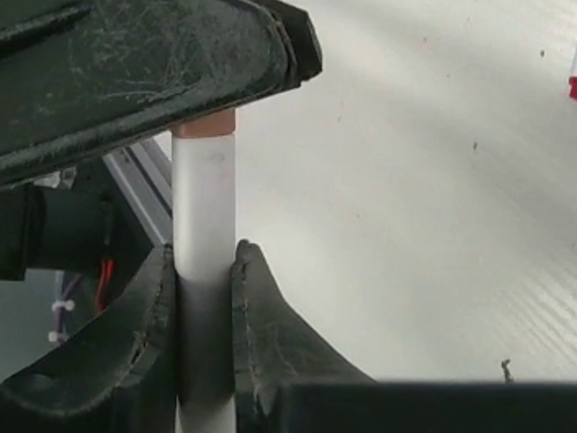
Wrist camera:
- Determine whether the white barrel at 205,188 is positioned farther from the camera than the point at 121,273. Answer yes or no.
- no
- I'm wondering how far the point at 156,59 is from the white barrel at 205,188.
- 0.025 m
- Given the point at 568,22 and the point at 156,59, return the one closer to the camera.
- the point at 156,59
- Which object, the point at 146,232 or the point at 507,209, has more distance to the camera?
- the point at 146,232
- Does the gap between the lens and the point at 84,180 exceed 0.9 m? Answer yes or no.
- no
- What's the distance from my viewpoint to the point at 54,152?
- 0.114 m
